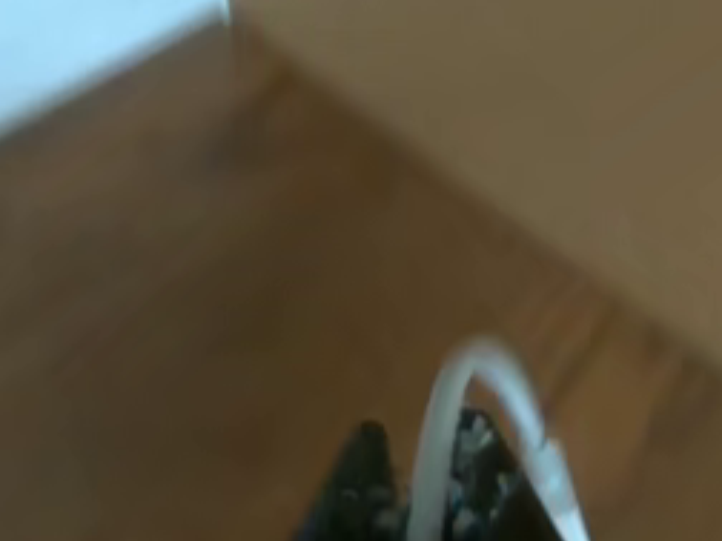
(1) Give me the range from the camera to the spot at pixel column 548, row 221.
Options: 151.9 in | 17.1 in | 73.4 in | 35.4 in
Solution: 17.1 in
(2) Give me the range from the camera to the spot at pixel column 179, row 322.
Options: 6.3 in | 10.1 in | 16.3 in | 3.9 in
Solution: 16.3 in
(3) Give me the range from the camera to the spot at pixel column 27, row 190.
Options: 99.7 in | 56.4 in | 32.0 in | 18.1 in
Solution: 18.1 in
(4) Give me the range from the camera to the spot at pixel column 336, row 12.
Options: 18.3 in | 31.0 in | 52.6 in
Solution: 18.3 in
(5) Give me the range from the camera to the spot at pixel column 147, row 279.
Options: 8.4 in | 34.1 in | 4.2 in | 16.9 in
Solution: 16.9 in
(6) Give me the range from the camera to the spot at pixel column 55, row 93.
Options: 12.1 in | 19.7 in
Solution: 19.7 in
